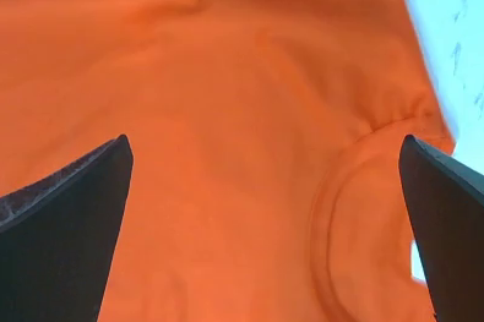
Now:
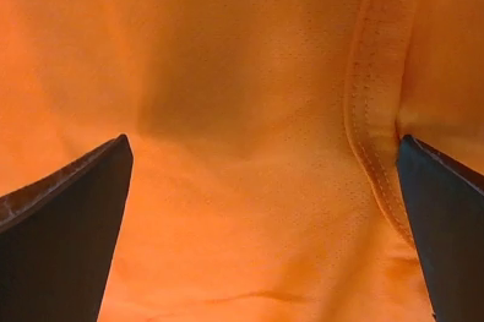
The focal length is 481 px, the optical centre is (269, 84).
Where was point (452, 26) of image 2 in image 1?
[347, 217]
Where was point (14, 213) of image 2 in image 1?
on the gripper
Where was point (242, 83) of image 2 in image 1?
[262, 241]
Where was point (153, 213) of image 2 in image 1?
[211, 316]
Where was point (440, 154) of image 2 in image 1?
on the gripper
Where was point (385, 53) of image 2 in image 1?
[322, 228]
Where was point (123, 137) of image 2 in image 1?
on the gripper
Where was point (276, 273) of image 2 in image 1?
out of view
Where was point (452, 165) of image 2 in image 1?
on the gripper
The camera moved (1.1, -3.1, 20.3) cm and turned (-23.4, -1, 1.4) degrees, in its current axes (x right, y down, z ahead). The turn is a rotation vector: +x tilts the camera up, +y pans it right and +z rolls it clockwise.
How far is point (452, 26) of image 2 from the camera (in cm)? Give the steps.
Match in image 1: (347, 217)
Lens distortion: small
With the camera's turn undone = (347, 217) rotated by (23.4, 1, -1.4) degrees = (354, 15)
Shift in x = 354 − 452 = -98 px
Pixels from centre = 354 − 269 = 85 px
Depth = (focal length × move right − pixels from centre × move ahead) ÷ shift = (481 × 1.1 − 85 × 20.3) ÷ (-98) = (529.1 − 1725.5) ÷ (-98) = -1196.4 ÷ (-98) = 12.2 cm
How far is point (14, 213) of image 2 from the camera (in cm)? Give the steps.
Match in image 1: it moves with the camera, so can't triangulate
Estimated depth ≈ 8.9 cm
